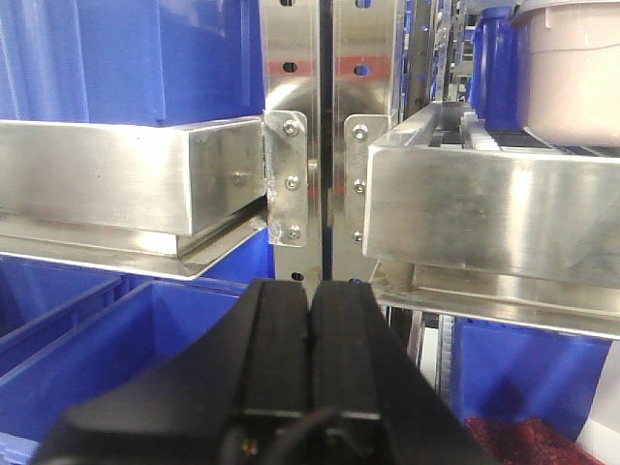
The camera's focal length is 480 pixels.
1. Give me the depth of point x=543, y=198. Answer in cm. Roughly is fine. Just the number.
25
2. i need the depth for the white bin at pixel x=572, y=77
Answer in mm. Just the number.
510
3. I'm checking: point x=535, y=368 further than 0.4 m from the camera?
yes
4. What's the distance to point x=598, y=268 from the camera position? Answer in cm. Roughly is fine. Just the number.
25
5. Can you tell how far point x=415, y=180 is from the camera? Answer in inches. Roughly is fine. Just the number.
10
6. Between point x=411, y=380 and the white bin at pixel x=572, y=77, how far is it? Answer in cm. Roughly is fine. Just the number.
54
